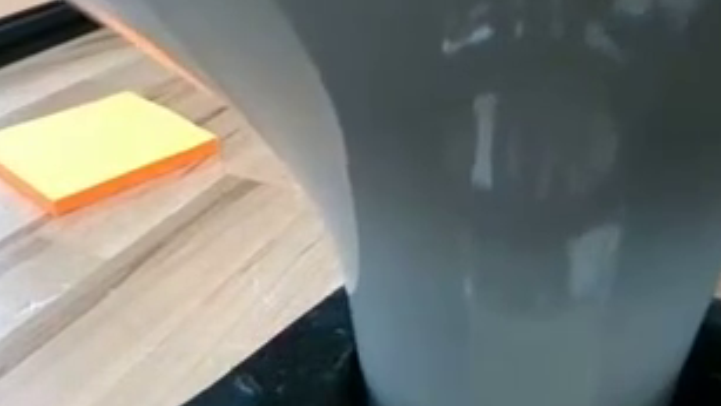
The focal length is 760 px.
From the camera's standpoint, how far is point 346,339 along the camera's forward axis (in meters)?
0.083

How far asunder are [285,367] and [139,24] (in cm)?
3.5

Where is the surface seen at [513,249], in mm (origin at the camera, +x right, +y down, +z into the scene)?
(12, 4, 61)

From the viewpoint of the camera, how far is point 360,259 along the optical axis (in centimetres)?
6.9

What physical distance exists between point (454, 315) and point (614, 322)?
0.014 m

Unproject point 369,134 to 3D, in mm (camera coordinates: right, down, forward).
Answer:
(1, -5, 59)

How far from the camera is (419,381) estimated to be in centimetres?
7.2

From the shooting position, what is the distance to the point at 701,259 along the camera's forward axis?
0.209ft

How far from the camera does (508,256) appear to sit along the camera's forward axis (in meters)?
0.061

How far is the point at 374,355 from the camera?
0.075 metres

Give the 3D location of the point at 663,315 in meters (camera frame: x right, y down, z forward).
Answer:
(0.027, 0.010, 0.067)

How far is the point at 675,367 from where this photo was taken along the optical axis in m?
0.074

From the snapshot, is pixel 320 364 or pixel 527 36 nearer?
pixel 527 36

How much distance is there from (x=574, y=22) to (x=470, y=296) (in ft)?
0.083

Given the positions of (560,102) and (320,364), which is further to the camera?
(320,364)

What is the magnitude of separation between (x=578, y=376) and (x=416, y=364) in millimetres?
15

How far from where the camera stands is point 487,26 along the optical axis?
0.051m

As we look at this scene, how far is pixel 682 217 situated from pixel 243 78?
0.121 ft

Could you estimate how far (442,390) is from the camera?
0.071 meters
